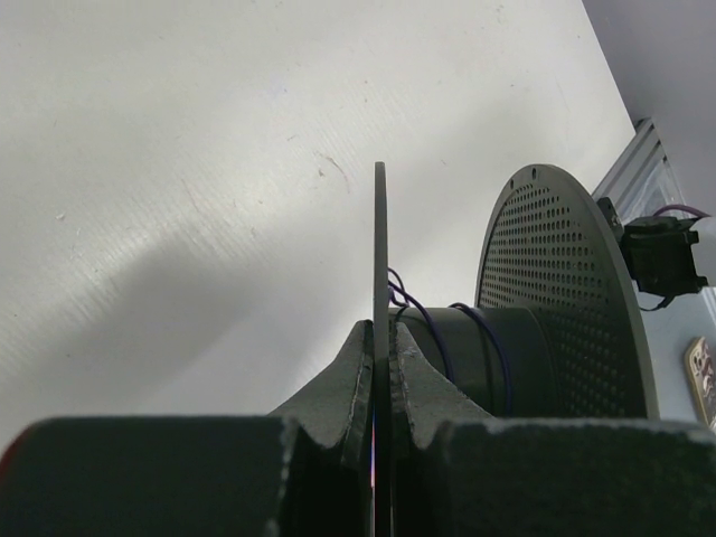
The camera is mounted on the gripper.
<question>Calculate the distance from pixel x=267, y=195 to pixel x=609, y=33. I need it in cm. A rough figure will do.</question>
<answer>61 centimeters</answer>
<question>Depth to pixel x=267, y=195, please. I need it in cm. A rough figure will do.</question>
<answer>38 centimeters</answer>
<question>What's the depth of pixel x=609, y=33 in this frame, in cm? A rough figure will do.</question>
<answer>69 centimeters</answer>
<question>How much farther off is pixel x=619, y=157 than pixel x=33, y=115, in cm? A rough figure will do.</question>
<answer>38 centimeters</answer>
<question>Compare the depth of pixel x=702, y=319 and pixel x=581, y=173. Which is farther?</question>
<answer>pixel x=702, y=319</answer>
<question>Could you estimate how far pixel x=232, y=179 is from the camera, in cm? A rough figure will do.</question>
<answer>37 centimeters</answer>
